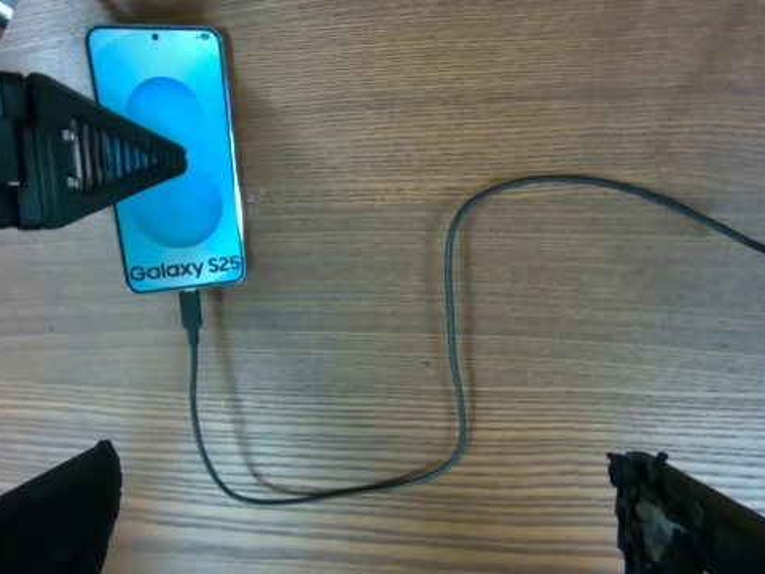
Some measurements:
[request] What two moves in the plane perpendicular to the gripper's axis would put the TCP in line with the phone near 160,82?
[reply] 119 mm left, then 55 mm up
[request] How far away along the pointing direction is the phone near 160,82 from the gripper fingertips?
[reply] 236 mm
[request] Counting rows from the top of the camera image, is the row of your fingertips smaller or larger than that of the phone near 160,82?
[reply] larger
